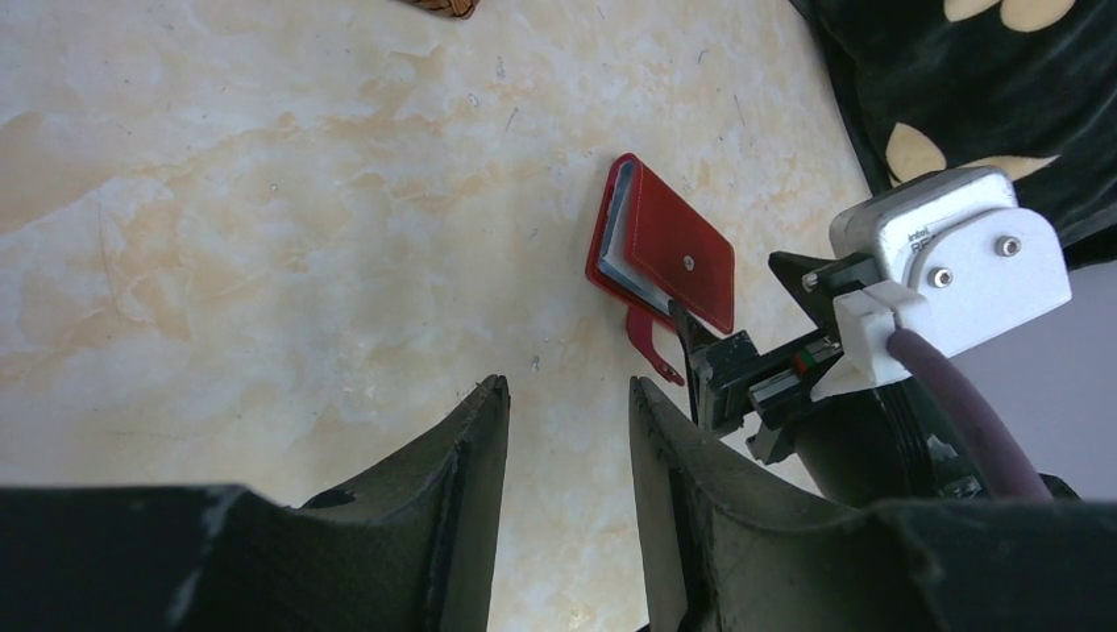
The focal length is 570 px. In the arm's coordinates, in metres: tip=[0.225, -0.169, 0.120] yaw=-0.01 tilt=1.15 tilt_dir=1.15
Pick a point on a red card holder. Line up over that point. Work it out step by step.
Red card holder: pixel (672, 250)
Where the gripper would land: (386, 388)
Offset right in the picture ≈ 0.149 m
Offset up in the picture ≈ 0.075 m
Picture right, in the arm's axes = (cos(yaw), sin(yaw)) = (cos(-0.01), sin(-0.01)) = (1.000, -0.010)
Picture up, in the arm's axes = (-sin(yaw), cos(yaw)) = (0.010, 1.000)
Move = offset right · picture right + offset up · picture up = 0.149 · (1.000, -0.010) + 0.075 · (0.010, 1.000) = (0.150, 0.074) m
Goal = tip + move = (0.225, -0.169) + (0.150, 0.074) = (0.375, -0.095) m
Length of the move = √(0.150² + 0.074²) = 0.167 m
Lined up before moving (within 0.02 m)? 0.167 ≥ 0.02, so no
